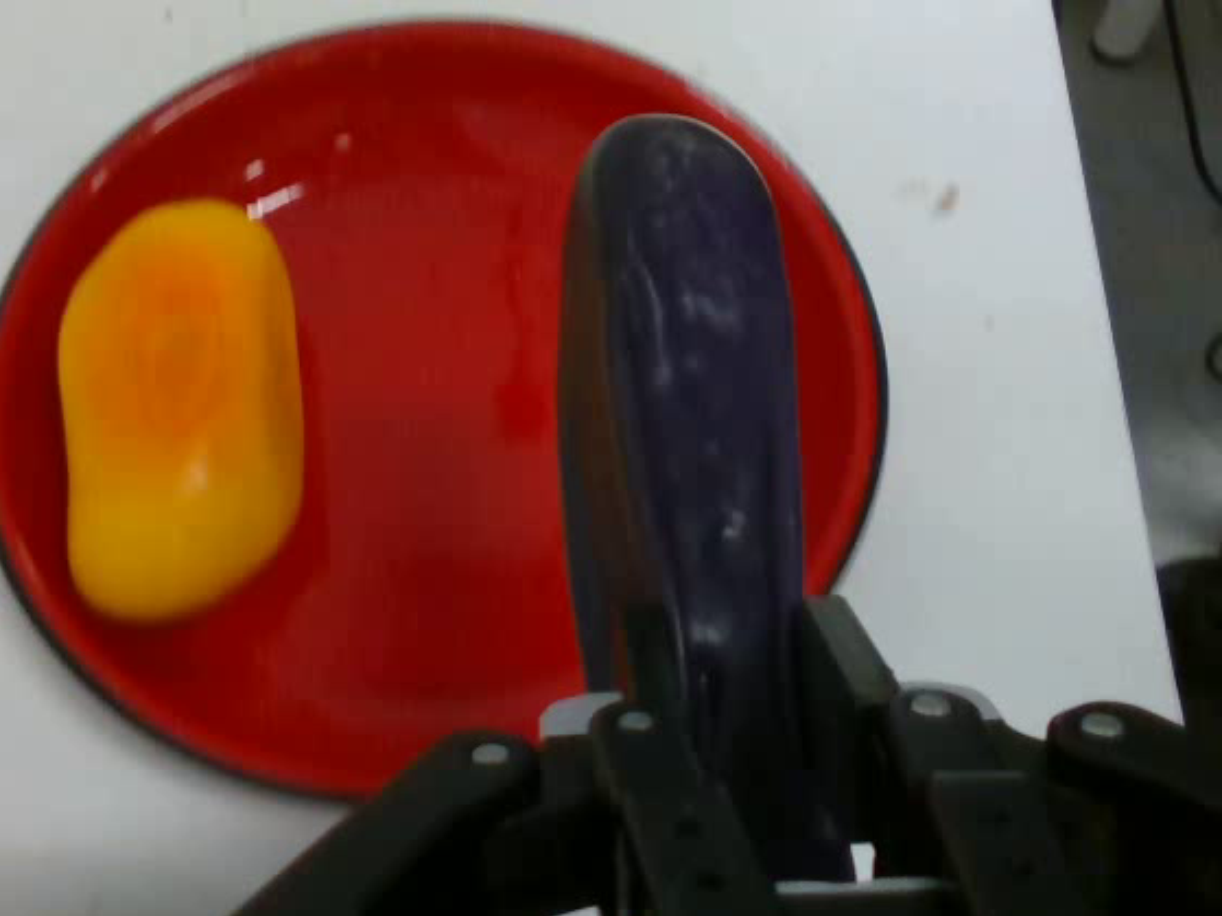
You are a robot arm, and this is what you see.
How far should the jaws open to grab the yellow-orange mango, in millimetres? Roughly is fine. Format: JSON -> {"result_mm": 62}
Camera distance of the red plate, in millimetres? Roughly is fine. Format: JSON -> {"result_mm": 370}
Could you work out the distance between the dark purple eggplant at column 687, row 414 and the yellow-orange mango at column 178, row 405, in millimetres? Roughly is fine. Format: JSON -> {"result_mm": 183}
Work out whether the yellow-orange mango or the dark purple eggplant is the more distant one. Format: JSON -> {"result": "yellow-orange mango"}
